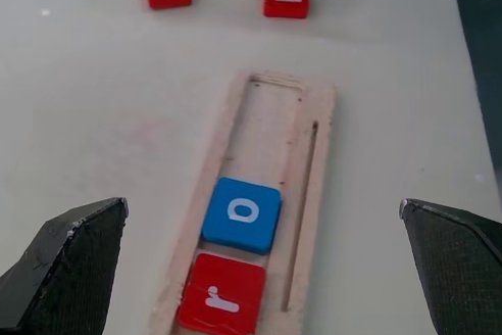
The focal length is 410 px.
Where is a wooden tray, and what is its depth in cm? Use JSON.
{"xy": [272, 134], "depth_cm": 21.8}
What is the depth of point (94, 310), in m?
0.080
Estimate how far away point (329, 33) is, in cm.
26.7
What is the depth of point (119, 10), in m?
0.274
